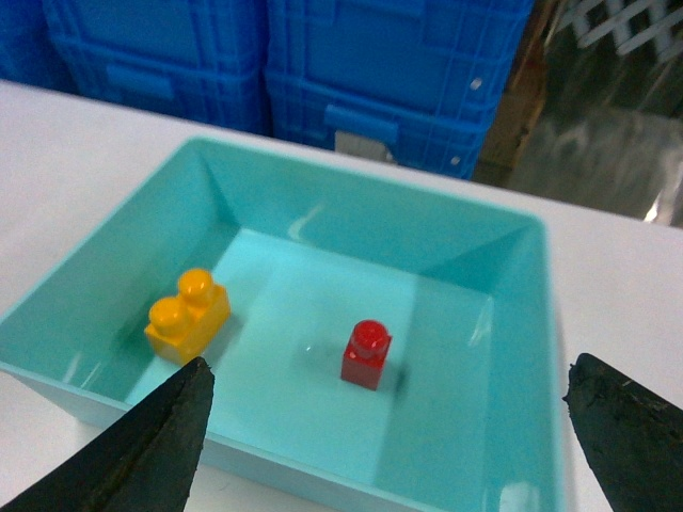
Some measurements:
Answer: to be horizontally centred in the photo, the yellow brick at (x=187, y=313) moves right.
from the camera's view, the red block at (x=365, y=352) is, relative to the yellow brick at (x=187, y=313), on the right.
